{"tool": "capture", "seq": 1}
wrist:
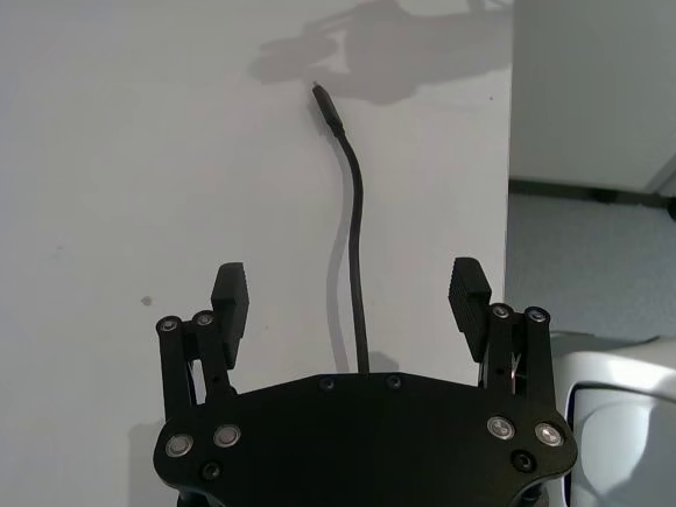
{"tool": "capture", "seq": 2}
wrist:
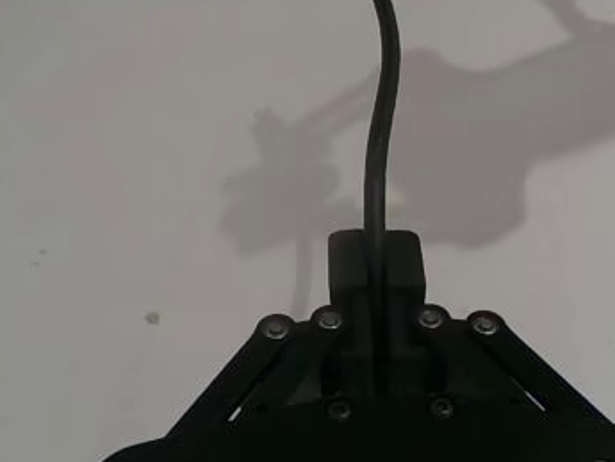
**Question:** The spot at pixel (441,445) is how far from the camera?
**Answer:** 11.9cm

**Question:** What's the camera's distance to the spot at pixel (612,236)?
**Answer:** 25.2cm

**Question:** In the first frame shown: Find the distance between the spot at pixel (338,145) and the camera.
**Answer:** 27.9cm

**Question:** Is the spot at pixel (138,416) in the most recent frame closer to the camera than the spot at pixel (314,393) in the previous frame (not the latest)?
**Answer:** no

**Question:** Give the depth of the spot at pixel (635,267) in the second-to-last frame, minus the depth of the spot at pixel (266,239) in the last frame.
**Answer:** 92.2cm

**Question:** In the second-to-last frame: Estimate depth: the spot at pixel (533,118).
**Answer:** 103.4cm

